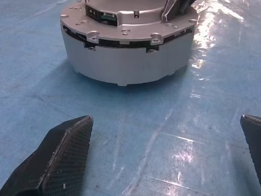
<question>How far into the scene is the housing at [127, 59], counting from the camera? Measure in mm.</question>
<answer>About 124 mm</answer>
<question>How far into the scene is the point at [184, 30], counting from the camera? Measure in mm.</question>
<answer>About 131 mm</answer>
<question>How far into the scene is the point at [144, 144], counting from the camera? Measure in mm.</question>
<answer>About 115 mm</answer>
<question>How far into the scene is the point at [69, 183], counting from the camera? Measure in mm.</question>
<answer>About 77 mm</answer>
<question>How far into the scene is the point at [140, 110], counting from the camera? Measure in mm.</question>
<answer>About 135 mm</answer>
